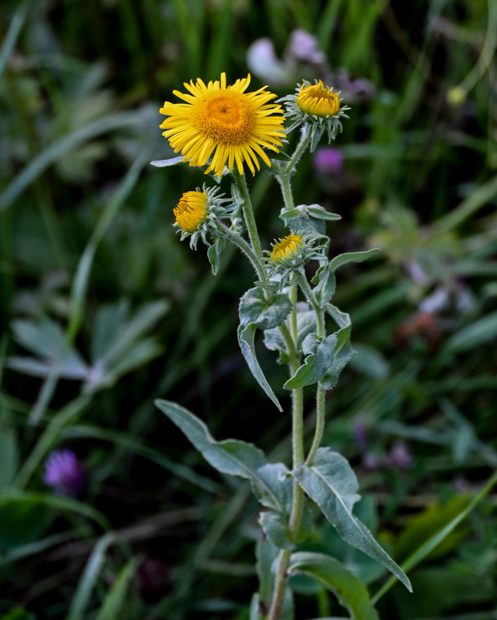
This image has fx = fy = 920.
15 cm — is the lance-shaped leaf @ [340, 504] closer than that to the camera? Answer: no
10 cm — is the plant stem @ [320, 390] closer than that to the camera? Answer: no
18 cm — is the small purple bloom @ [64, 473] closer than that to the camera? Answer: no
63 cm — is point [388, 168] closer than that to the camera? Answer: yes
